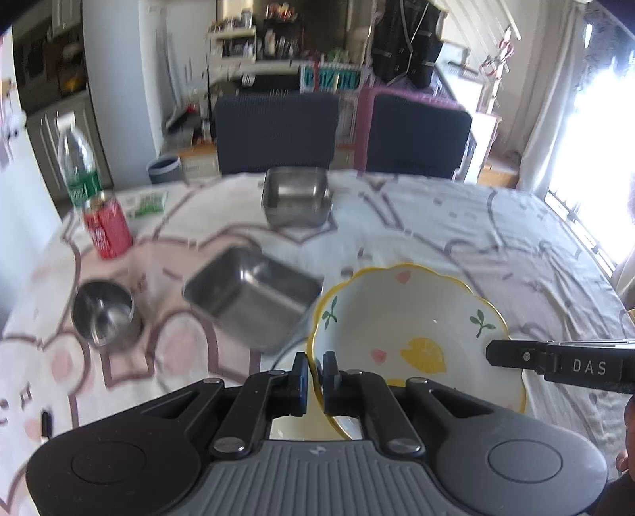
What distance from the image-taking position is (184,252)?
0.41 meters

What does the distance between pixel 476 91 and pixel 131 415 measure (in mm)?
2520

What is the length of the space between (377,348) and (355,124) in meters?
2.04

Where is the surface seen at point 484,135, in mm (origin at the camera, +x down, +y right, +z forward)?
(-1276, 1390, 1922)

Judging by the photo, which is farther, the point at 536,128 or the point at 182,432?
the point at 536,128

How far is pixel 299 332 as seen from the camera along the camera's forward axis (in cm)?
32.9

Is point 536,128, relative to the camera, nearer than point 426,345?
No

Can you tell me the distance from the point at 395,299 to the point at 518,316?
29.8cm

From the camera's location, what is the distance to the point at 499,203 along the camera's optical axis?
58.2 centimetres

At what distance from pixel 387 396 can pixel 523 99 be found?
3384 millimetres

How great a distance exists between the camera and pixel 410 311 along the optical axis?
0.20 meters

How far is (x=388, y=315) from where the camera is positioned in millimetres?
202

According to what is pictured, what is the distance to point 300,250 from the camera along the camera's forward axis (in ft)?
1.39

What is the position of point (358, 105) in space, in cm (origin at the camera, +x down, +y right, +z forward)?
(-123.8, 28.6, 169.7)

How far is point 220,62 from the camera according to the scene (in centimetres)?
143.1

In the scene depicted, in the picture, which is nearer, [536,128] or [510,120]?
[536,128]

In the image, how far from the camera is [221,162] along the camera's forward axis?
0.85 m

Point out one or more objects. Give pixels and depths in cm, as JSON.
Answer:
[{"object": "tablecloth", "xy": [496, 237], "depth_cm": 48.8}]
